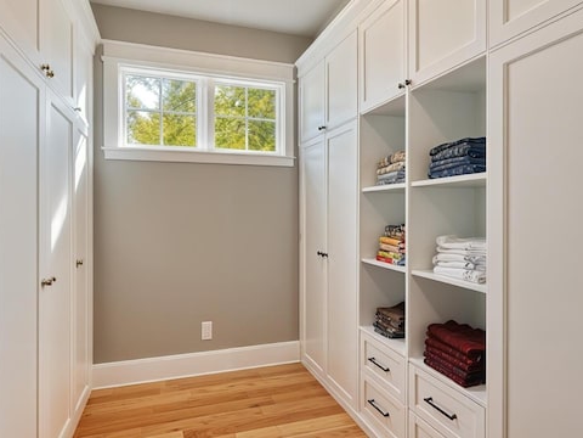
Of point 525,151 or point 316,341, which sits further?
point 316,341

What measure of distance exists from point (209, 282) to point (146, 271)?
0.46 m

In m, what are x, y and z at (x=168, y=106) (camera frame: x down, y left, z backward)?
(-0.86, 0.93, -3.15)

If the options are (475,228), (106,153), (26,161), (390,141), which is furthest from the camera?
(106,153)

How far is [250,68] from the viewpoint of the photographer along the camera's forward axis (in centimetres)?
323

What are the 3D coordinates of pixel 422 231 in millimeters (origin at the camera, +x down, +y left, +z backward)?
(59, -607, -1848)

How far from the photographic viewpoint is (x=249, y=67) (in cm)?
323

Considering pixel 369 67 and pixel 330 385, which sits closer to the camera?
pixel 369 67

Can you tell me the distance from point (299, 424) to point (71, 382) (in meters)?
1.28

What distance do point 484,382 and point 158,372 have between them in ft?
7.62

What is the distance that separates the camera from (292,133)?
10.9 ft

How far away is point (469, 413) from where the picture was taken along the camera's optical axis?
1.49m

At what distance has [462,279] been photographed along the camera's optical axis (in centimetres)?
159

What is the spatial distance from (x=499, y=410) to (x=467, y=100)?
52.9 inches

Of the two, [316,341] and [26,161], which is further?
[316,341]

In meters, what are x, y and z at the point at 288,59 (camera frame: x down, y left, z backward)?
(-1.32, 0.02, -3.35)

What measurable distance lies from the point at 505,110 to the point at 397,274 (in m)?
1.29

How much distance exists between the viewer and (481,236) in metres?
1.90

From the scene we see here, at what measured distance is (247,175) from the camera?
3226 mm

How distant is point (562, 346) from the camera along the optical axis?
1.11m

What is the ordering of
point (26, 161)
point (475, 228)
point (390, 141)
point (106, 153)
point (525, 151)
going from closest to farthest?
point (525, 151)
point (26, 161)
point (475, 228)
point (390, 141)
point (106, 153)

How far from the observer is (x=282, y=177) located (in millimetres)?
3307

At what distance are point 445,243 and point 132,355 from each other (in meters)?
2.37
